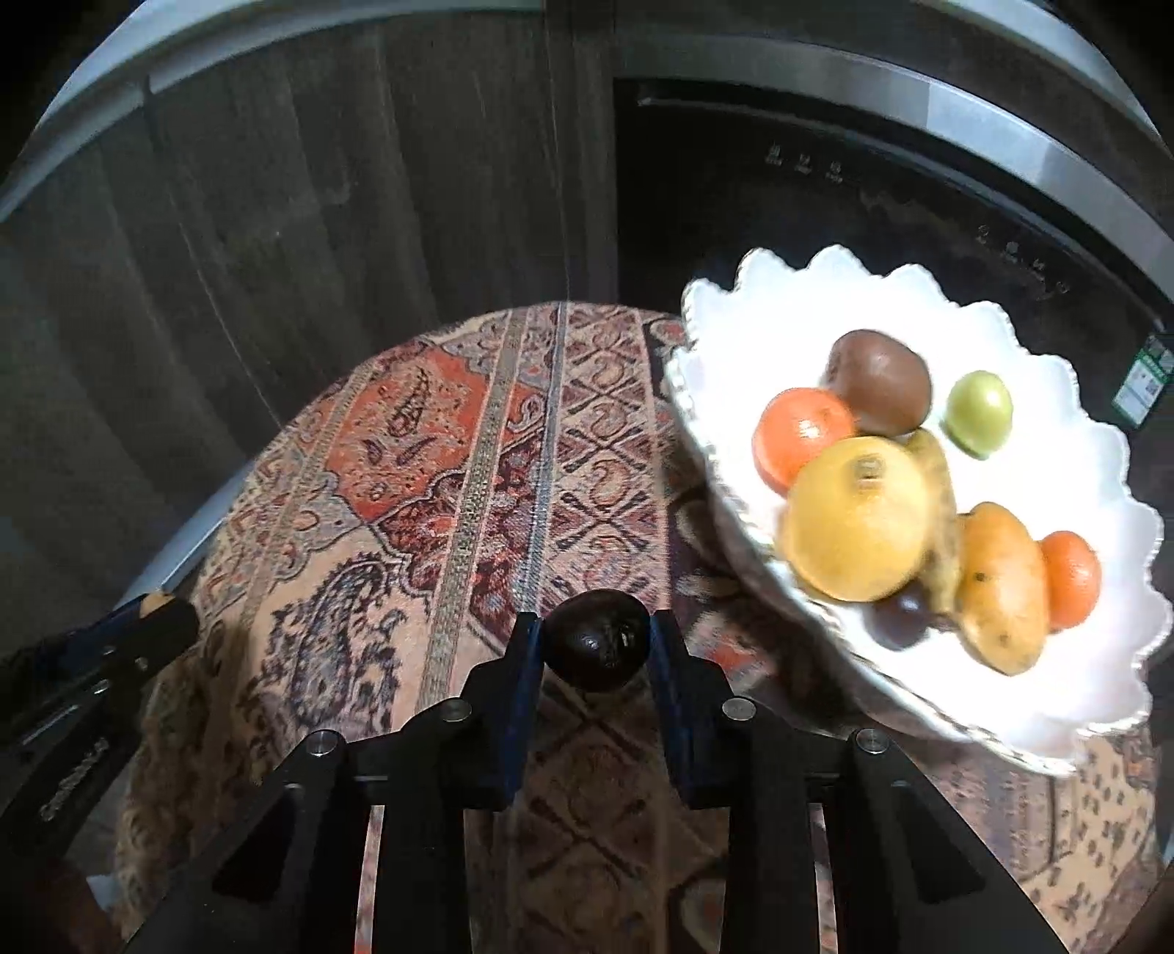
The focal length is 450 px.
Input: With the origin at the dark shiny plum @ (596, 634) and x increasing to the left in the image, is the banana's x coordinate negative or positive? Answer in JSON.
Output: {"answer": "negative"}
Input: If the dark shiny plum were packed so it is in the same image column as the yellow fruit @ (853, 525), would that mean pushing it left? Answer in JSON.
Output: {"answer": "no"}
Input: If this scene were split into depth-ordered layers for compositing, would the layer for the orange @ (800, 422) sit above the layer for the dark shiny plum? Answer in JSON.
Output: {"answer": "no"}
